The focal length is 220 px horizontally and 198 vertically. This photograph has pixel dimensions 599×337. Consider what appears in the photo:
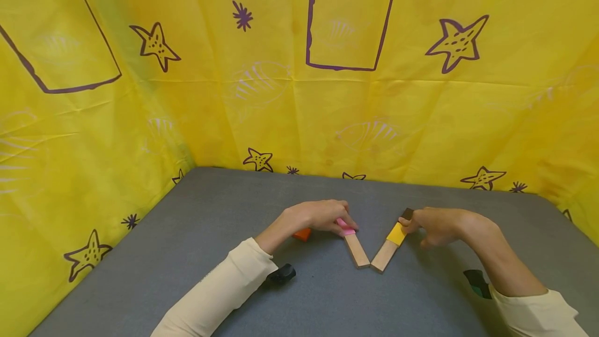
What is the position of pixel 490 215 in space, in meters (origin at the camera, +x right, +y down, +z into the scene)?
(0.426, 0.121, 0.495)

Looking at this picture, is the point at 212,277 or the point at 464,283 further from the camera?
the point at 464,283

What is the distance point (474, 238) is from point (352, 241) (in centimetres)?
21.5

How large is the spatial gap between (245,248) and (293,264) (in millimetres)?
132

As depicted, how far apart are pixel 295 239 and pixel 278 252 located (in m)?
0.048

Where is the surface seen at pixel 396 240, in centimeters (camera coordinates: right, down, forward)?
(19.8, 17.1, 46.0)

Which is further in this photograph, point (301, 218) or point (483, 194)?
point (483, 194)

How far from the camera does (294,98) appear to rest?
517mm

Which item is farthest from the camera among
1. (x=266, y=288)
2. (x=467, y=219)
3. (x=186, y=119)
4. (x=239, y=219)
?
(x=186, y=119)

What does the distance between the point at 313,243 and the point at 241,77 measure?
0.447 m

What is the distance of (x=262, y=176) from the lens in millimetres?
660

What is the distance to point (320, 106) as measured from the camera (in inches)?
20.22

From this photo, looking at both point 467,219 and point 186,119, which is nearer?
point 467,219

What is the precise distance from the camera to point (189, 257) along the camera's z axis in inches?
17.70

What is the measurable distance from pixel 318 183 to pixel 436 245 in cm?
34.6

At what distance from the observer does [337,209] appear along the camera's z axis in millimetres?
424

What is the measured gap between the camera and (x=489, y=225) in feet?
1.027

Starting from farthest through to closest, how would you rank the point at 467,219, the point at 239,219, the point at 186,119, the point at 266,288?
the point at 186,119 > the point at 239,219 > the point at 266,288 > the point at 467,219

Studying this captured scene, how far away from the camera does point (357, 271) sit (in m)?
0.419

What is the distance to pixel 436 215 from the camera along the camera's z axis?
365mm

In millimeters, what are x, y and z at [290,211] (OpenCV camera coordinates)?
(-23, 90, 400)

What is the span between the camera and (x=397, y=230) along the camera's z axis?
480mm

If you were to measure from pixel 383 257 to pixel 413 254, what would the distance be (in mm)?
69
